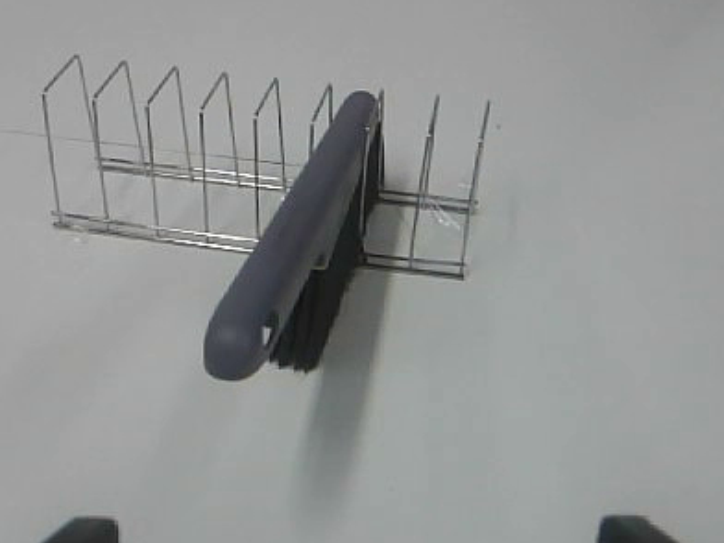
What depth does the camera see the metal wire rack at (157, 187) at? Approx. 70.4 cm
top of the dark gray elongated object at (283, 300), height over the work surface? Approx. 13.5 cm
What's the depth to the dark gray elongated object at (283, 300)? Approx. 43.5 cm
